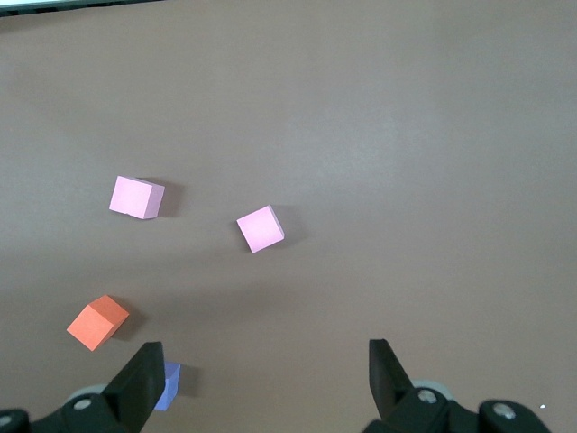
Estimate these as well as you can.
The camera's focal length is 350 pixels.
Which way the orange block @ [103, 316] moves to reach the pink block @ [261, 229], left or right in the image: right.
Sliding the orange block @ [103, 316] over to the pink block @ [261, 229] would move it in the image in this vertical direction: up.
